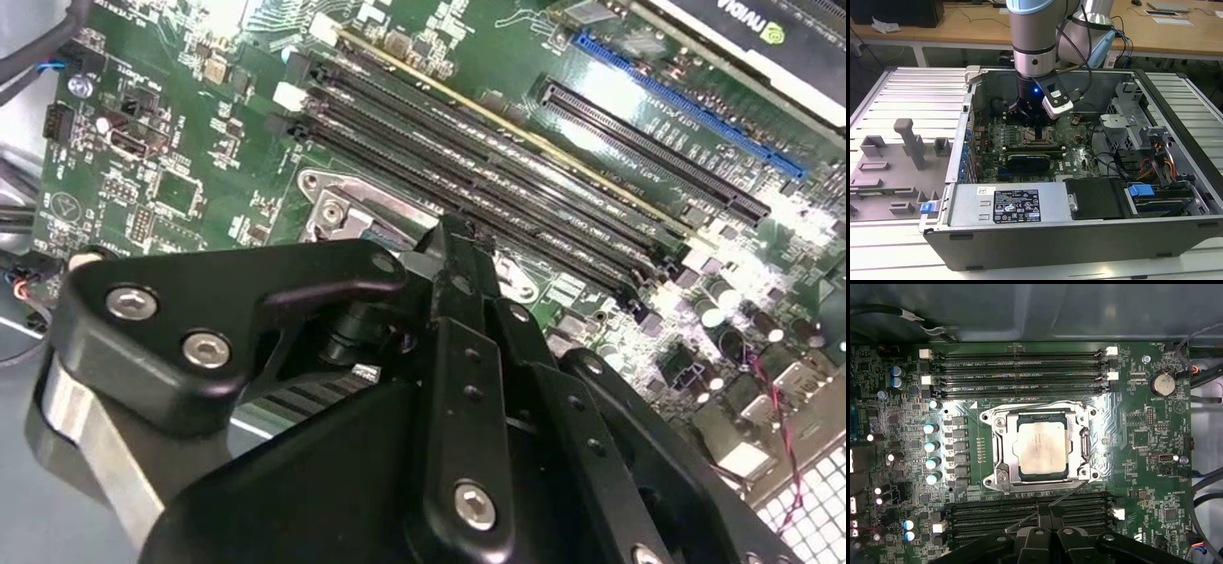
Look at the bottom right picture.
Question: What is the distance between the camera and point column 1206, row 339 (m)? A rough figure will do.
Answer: 0.21 m

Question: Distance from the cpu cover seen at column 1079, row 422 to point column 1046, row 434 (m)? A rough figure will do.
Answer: 0.03 m

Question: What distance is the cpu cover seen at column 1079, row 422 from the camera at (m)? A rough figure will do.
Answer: 0.20 m

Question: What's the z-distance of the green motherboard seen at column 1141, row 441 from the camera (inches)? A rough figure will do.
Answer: 8 in

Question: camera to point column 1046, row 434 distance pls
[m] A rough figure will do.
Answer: 0.19 m

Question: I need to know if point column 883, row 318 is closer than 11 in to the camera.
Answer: yep

